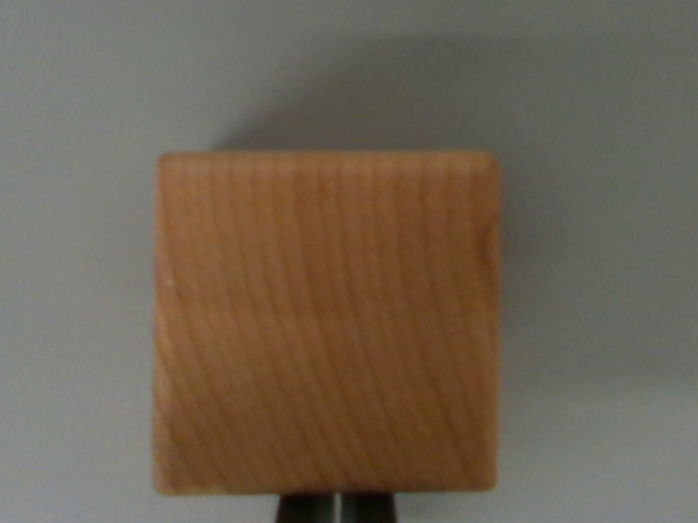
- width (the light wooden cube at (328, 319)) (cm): 4
